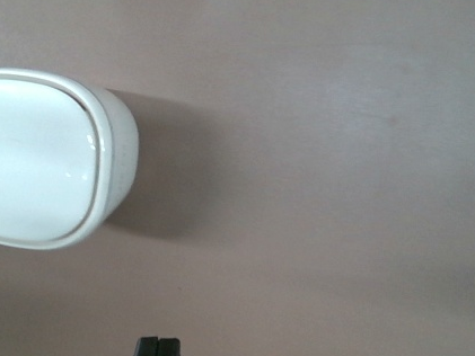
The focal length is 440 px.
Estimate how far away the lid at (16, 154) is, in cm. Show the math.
Real span ≈ 12.3 cm
Opposite edges: (13, 245), (20, 76)
Span in pixels = √((20 − 13)² + (245 − 76)²) = 169 px
Depth = focal length × real span ÷ span in pixels = 440 × 12.3 ÷ 169 = 32.0 cm
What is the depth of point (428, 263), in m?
0.430
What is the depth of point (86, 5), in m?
0.415
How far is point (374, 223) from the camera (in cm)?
42.8
